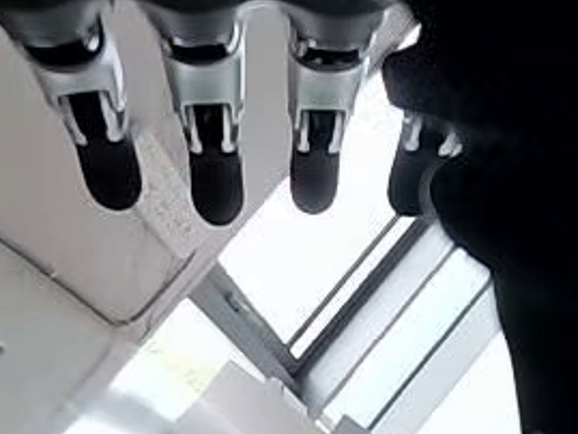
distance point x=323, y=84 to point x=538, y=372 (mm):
101
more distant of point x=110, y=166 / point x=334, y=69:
point x=110, y=166
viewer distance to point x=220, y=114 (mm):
172
